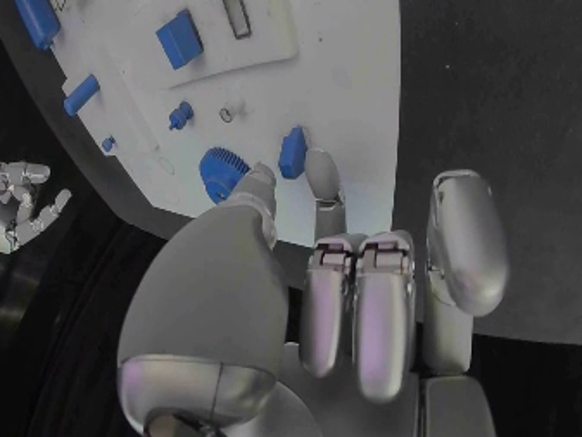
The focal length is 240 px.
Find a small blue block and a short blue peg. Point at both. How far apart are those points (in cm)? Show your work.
Small blue block: pixel (178, 35), depth ≈ 10.5 cm
Short blue peg: pixel (291, 154), depth ≈ 14.4 cm
Offset across the image ≈ 7.8 cm
Depth offset = 14.4 - 10.5 = 3.9 cm
Distance = √(offset across the image² + depth offset²) = √(7.8² + 3.9²) = 8.7 cm
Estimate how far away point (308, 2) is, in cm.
9.5
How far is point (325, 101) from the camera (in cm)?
13.0
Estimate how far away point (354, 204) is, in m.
0.181
